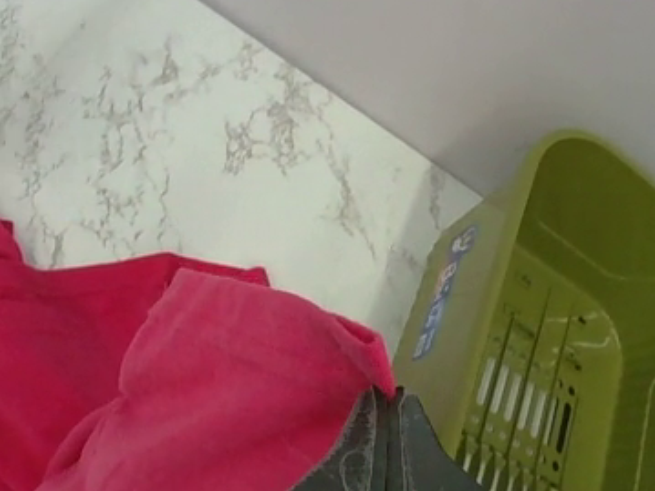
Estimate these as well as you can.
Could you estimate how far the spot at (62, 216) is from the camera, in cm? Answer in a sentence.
The distance from the camera to the spot at (62, 216) is 52.4 centimetres.
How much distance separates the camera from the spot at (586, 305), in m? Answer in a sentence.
Seen from the camera, the spot at (586, 305) lies at a depth of 0.685 metres.
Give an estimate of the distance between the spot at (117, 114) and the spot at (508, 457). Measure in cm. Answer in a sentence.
The spot at (508, 457) lies at a distance from the spot at (117, 114) of about 42.0 centimetres.
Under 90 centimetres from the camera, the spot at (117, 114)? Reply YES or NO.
YES
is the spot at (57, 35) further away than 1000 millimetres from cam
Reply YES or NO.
NO
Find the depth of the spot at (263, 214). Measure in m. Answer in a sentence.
Measured from the camera, the spot at (263, 214) is 0.596 metres away.
